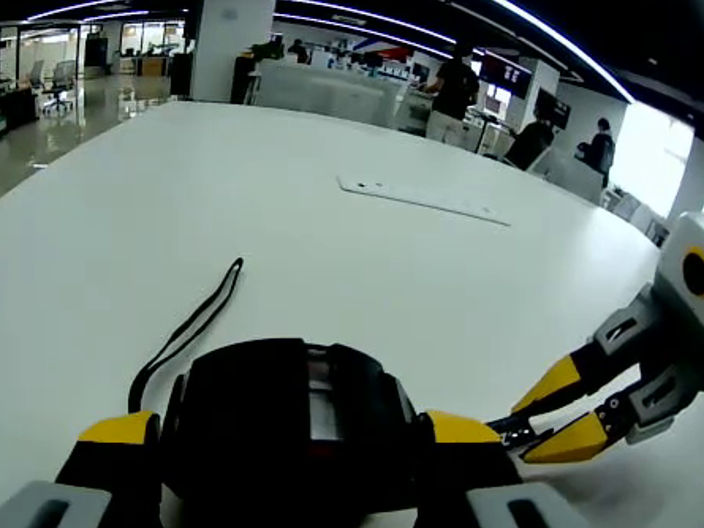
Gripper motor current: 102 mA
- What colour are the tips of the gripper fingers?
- The gripper fingertips are yellow and black.
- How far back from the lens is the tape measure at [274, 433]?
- 2.9 in.
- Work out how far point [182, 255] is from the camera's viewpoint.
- 9.6 in.
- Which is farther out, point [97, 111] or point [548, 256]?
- Point [97, 111].
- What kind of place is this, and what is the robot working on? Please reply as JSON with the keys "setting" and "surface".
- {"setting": "open-plan office", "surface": "white tabletop"}
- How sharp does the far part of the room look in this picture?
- Somewhat soft and grainy
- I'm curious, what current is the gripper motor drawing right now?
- The gripper motor is drawing 102 mA.
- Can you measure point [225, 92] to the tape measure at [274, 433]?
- 212.7 in.
